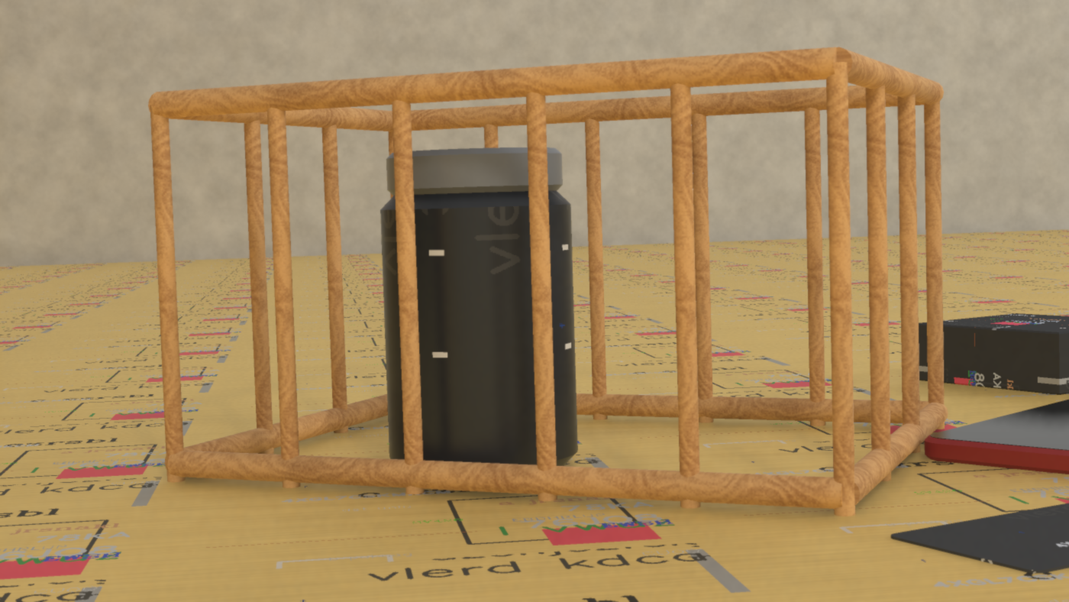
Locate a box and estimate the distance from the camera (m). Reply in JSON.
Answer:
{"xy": [1004, 352], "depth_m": 0.747}

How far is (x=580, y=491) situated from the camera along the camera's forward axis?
50.1 cm

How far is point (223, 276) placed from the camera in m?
2.262

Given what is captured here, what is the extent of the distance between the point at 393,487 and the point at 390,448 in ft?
0.110

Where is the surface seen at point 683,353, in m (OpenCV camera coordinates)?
(0.046, 0.016, 0.485)

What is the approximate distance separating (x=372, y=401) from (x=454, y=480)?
184mm

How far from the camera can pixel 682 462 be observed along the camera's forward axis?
0.489 m

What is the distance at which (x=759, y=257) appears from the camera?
7.645 ft

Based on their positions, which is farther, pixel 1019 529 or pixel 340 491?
pixel 340 491

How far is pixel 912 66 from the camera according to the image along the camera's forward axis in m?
3.202

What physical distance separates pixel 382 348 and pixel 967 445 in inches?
22.34

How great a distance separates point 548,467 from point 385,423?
203 mm

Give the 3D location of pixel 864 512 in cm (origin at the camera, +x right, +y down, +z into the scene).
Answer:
(9.9, 6.4, 47.4)

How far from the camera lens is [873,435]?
0.524 metres

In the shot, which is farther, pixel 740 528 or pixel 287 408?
pixel 287 408

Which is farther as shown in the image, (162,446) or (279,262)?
(162,446)

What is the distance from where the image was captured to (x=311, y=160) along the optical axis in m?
3.044

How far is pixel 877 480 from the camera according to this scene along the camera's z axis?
497 mm
